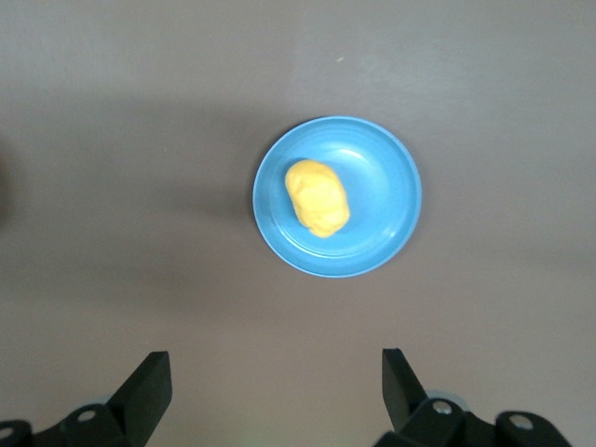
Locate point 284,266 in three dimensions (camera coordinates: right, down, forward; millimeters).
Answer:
(-21, 56, 480)

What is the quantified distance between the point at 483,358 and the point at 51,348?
641 mm

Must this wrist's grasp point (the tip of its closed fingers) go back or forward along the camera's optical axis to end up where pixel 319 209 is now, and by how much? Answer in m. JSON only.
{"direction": "forward", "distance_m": 0.232}

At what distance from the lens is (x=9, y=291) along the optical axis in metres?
0.52

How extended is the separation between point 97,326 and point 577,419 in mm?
725

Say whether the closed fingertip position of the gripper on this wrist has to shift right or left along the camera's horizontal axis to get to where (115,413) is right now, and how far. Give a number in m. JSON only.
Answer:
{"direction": "left", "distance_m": 0.046}

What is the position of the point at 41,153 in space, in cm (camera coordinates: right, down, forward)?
(-32.5, -9.0, 44.7)

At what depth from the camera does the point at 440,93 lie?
401mm

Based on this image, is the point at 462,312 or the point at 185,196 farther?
the point at 462,312

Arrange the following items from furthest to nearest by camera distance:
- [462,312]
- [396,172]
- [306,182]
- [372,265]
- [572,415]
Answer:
[572,415] → [462,312] → [372,265] → [396,172] → [306,182]

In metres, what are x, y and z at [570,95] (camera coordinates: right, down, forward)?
(0.298, -0.143, 0.394)

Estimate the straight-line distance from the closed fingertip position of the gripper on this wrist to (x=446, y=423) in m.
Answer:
0.08

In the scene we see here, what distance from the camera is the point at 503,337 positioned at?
1.627 ft

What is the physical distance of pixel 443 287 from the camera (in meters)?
0.48

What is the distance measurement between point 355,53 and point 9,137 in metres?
0.43

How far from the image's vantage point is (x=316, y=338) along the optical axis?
51.3cm

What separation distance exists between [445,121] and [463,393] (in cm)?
39.4

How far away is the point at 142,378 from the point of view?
124 millimetres

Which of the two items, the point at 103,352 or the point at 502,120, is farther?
the point at 103,352

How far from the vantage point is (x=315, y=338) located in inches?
20.20

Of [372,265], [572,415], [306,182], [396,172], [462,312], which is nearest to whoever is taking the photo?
[306,182]

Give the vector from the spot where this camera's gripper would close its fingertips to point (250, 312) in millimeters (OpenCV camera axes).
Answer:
(-60, 63, 341)

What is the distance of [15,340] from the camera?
0.54 metres

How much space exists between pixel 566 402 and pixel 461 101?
0.47m

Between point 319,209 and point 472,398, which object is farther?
point 472,398

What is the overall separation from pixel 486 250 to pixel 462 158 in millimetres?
124

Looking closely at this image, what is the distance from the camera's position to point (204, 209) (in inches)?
18.12
